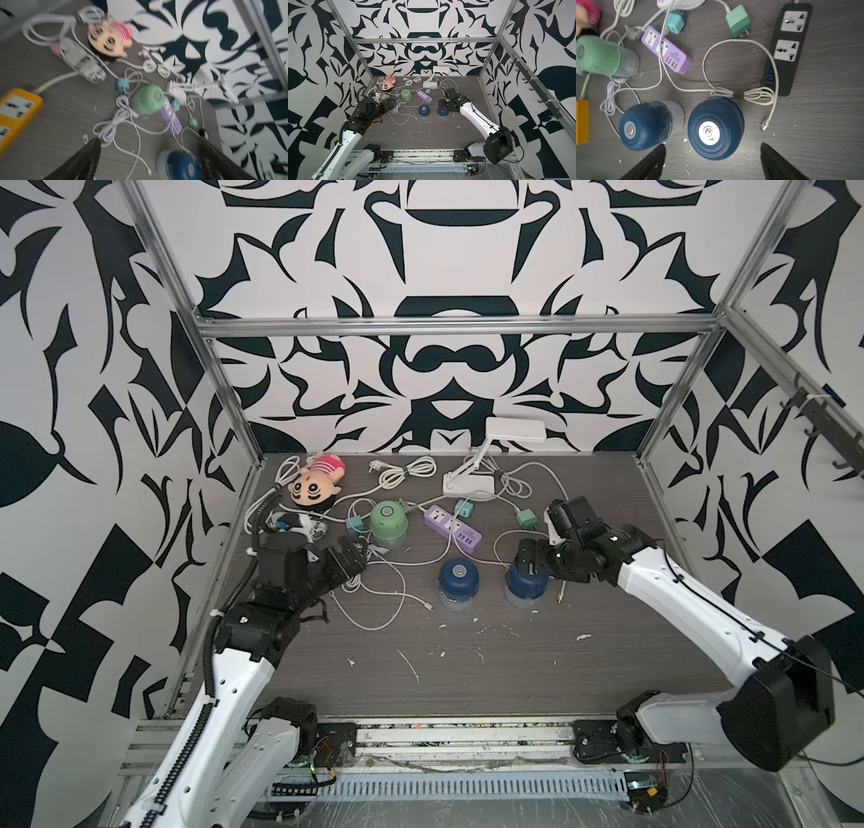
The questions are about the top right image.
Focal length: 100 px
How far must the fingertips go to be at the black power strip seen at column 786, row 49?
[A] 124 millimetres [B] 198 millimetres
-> [B] 198 millimetres
